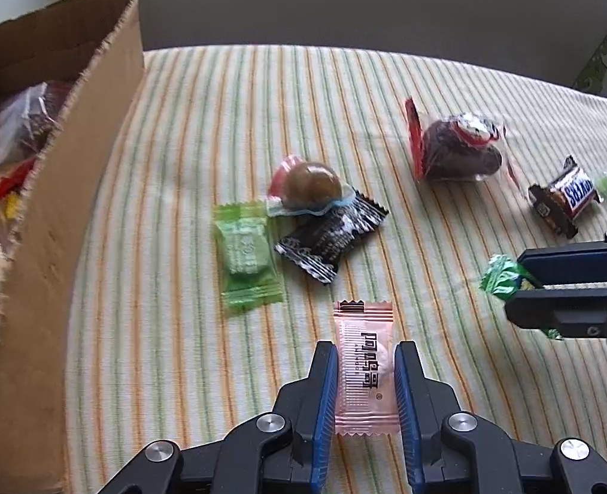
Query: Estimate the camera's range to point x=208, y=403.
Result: About 5.0 inches from the camera.
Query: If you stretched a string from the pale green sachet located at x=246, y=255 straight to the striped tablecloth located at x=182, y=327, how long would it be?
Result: Straight line: 1.6 inches.
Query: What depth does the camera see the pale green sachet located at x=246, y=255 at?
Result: Estimated at 6.1 inches.
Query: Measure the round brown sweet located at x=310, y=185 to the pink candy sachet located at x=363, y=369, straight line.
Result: The distance is about 3.1 inches.
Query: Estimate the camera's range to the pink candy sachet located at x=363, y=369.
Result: 4.6 inches or so.
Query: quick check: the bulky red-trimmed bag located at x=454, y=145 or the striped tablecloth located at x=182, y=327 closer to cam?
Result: the striped tablecloth
